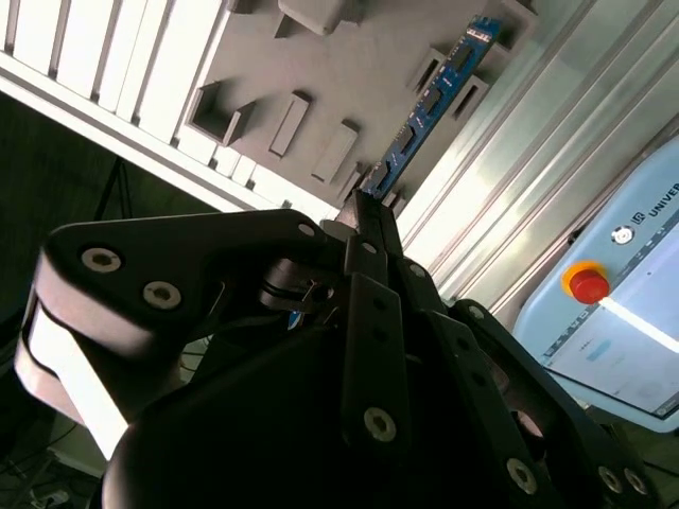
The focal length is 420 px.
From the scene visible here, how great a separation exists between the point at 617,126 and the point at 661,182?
56 mm

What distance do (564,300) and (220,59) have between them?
0.371 metres

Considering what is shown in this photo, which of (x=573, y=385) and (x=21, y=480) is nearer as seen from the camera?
(x=573, y=385)

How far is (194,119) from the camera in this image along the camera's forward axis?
33.6 cm

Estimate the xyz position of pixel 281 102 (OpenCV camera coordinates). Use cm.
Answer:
(-4.8, -12.7, 35.5)

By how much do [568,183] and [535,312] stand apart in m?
0.121

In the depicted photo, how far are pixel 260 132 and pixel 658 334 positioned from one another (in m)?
0.421

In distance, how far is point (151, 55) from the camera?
0.355 metres

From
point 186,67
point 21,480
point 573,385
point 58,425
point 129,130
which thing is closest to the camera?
point 186,67

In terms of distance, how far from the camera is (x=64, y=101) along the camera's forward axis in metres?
0.382

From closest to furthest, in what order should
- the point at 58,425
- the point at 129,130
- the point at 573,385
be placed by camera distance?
1. the point at 129,130
2. the point at 573,385
3. the point at 58,425

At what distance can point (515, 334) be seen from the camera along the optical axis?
1.350 ft

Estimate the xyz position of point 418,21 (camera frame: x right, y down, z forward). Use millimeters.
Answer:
(61, -176, 317)

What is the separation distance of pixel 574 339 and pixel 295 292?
15.39 inches

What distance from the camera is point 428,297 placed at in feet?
0.386

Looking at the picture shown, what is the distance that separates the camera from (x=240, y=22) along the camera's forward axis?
1.081ft

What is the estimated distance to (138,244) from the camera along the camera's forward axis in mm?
80

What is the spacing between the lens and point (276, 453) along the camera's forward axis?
0.197ft

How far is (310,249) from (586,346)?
0.404 m

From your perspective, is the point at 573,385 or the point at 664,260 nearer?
the point at 664,260

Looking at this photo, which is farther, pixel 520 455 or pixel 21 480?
pixel 21 480

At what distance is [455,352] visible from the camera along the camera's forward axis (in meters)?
0.090

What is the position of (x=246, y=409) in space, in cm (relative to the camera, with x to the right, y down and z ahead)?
(-1.4, 2.4, 6.4)
